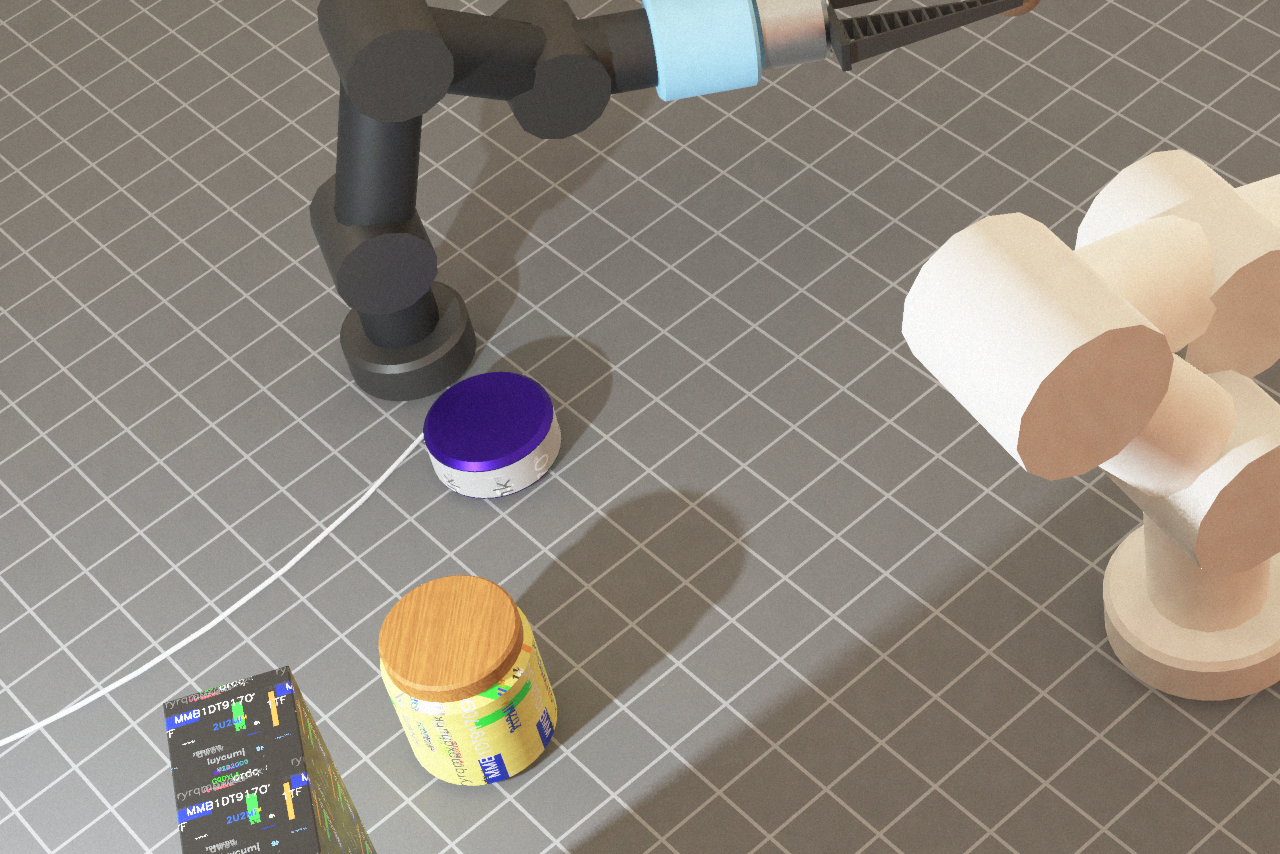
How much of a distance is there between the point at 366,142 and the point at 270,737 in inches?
20.25

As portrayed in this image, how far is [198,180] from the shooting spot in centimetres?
186.2

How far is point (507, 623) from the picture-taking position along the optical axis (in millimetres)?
1403

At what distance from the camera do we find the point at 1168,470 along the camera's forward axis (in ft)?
4.144

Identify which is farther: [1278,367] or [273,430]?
[273,430]

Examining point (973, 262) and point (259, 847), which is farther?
point (973, 262)

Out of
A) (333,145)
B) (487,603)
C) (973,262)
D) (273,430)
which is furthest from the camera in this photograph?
(333,145)

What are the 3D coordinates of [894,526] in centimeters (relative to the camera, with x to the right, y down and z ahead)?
(15.5, 6.0, 152.5)

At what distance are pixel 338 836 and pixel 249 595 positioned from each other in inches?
17.61

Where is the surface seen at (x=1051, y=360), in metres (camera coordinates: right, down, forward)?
(0.187, -0.030, 1.139)

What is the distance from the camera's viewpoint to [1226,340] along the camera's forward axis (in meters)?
1.301

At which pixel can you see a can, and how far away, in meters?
(492, 435), 1.587 meters

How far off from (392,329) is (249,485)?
13.9 cm

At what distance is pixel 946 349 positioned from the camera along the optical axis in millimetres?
1188

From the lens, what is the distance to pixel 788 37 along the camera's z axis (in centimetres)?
161.9

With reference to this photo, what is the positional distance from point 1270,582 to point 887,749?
9.21 inches

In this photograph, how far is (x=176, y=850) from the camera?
1.459 meters

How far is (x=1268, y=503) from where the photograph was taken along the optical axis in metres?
1.298
